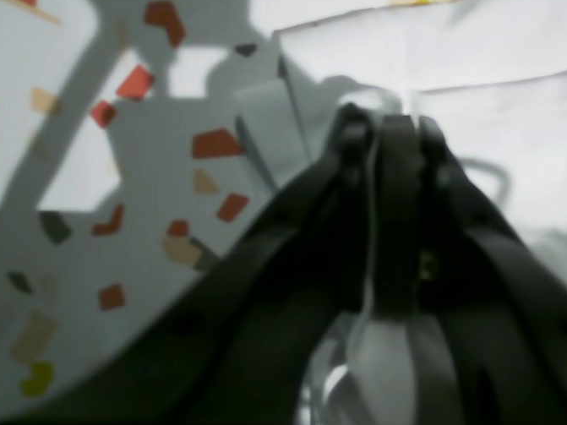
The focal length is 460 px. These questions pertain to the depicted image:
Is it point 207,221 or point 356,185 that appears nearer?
point 356,185

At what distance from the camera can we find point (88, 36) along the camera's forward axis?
13.7 cm

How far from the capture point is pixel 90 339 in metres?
0.157

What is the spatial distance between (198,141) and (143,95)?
1.9 centimetres

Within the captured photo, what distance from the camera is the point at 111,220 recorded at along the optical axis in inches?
5.80

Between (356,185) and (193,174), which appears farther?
(193,174)

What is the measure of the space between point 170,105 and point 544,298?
110mm

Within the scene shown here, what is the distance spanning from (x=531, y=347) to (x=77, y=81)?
133mm

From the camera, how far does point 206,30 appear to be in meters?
0.130

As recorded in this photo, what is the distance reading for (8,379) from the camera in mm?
165

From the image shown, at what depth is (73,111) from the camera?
0.466ft

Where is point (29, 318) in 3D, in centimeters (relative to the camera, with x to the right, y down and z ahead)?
(-7.3, 3.1, 15.9)

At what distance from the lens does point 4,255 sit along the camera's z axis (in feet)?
0.511

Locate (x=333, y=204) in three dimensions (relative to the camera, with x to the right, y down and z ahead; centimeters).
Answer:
(1.0, -0.2, 9.2)

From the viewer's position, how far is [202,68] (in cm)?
13.3

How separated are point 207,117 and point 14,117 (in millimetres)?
53

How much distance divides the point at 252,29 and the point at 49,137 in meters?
0.064

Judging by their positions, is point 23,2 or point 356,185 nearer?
point 356,185

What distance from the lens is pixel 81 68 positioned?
0.139m

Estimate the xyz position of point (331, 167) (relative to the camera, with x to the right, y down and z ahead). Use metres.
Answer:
(0.011, -0.010, 0.100)

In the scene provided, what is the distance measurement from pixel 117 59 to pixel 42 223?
5.2 centimetres
